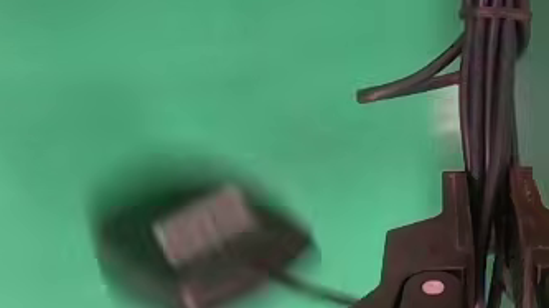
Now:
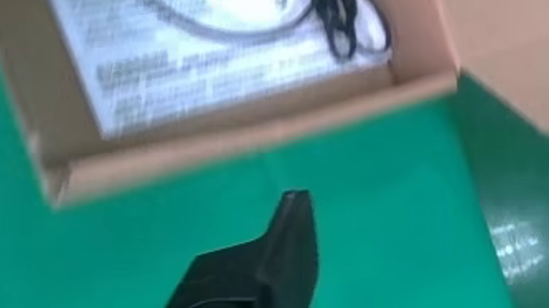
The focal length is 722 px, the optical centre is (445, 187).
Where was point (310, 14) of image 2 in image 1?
out of view
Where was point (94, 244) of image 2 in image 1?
out of view
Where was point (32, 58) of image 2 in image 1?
out of view
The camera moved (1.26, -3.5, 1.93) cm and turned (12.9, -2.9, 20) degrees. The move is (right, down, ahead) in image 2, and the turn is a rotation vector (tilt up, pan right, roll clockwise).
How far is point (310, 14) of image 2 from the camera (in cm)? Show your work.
In image 1: out of view, so can't triangulate
Estimated depth ~ 35.2 cm
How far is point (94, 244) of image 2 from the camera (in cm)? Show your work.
In image 1: out of view, so can't triangulate
Estimated depth ~ 28.7 cm
